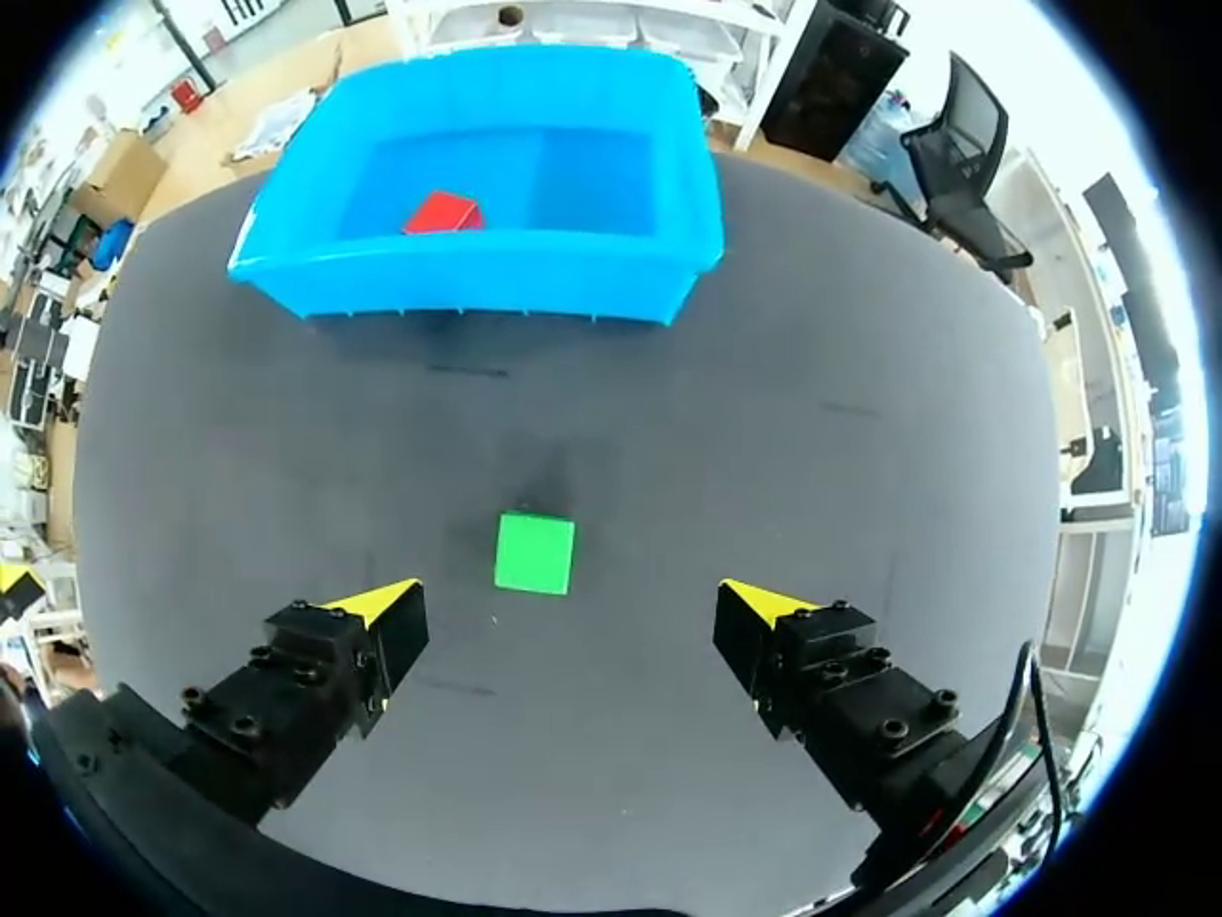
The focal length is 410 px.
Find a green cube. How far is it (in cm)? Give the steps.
Location: (531, 543)
Opposite edges: (496, 549), (572, 557)
Apparent span = sqrt((572 - 496)**2 + (557 - 549)**2) = 76 px
True span ~ 3.0 cm
Distance from the camera = focal length * true span / apparent span = 410 * 3.0 / 76 = 16.2 cm
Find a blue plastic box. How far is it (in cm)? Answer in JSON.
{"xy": [575, 144], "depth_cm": 20.8}
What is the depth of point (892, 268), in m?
0.212
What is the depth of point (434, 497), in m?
0.180
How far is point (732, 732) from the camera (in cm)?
16.8
